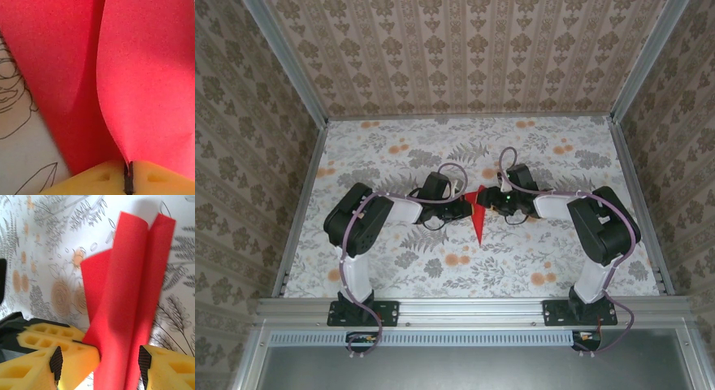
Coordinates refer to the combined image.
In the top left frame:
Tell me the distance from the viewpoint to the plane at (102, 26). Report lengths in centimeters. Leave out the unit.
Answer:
9
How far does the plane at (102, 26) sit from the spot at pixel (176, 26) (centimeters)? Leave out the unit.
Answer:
4
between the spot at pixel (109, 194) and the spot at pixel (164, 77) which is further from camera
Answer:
spot at pixel (164, 77)
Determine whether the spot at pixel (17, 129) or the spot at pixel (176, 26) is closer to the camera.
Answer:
spot at pixel (17, 129)
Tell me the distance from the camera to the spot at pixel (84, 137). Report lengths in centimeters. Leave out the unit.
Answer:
9
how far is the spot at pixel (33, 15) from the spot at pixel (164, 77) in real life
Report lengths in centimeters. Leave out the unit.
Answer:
5
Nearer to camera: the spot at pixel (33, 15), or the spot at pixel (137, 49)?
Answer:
spot at pixel (33, 15)
